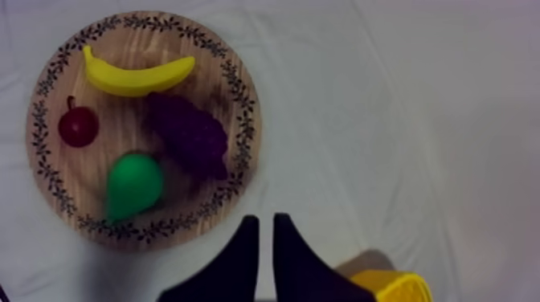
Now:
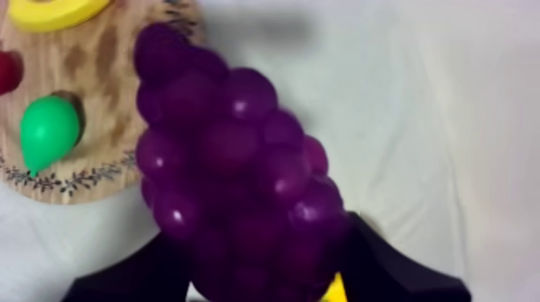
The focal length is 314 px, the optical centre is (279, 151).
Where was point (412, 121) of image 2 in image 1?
[407, 173]
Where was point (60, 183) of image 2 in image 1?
[138, 232]
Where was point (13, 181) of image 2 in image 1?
[86, 229]
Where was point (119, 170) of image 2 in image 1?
[195, 220]
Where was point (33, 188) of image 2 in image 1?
[108, 235]
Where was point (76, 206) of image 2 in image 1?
[154, 251]
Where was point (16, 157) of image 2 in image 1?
[90, 206]
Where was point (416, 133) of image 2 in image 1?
[410, 182]
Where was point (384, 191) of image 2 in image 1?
[391, 228]
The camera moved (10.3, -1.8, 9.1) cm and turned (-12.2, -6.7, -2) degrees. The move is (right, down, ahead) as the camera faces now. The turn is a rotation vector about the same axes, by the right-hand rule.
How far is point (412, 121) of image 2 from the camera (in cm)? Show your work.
Match in image 1: (407, 173)
Lens distortion: too large to triangulate
Estimated depth ≈ 37.8 cm
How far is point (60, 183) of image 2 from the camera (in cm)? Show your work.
Match in image 1: (138, 232)
Lens distortion: too large to triangulate
Estimated depth ≈ 27.0 cm
